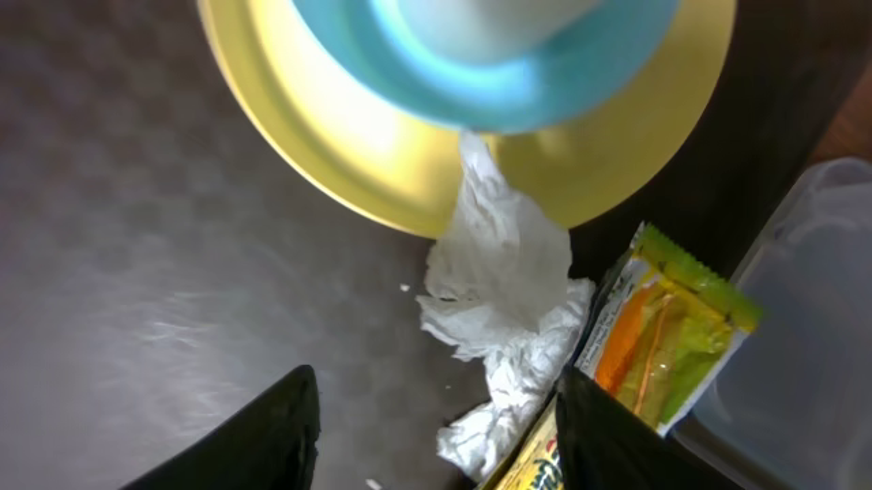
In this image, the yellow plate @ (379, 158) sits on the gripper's left.
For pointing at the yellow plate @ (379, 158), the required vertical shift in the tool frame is up.
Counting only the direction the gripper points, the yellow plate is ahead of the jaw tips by 9 centimetres.
